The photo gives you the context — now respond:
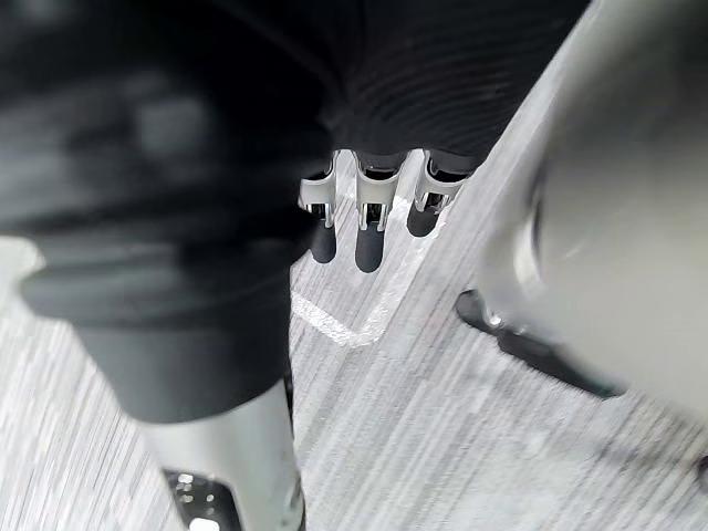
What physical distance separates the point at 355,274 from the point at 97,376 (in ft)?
3.36

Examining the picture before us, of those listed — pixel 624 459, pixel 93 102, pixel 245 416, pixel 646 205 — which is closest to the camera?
pixel 93 102

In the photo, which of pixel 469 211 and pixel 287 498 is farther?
pixel 469 211

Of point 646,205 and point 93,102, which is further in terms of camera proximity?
point 646,205

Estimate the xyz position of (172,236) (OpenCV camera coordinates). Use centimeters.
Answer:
(-2.6, -0.6, 5.0)

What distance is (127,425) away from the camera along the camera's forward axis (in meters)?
0.98

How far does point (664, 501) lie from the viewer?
1.453 feet

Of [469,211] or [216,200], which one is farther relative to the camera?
[469,211]

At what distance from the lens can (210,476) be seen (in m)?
0.06

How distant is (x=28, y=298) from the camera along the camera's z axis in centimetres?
5.0

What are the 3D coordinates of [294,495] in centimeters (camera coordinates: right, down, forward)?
(-1.1, 4.7, 7.2)

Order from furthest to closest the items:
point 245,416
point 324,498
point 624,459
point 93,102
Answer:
1. point 324,498
2. point 624,459
3. point 245,416
4. point 93,102

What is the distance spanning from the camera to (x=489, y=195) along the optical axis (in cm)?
54.1

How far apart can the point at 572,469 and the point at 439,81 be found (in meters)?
0.61

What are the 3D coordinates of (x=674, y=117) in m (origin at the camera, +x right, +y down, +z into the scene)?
(0.121, -0.059, 0.121)

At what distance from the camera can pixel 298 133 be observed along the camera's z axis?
5.3 cm

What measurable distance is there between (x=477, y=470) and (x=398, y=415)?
5.63 inches

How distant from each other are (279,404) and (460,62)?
74 mm

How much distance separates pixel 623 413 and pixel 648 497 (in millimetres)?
117

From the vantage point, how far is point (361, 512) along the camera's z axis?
59.9cm

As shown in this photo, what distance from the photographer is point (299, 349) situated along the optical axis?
2.240 feet

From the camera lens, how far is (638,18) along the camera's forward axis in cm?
13.2

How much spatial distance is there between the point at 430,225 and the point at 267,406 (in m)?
0.13
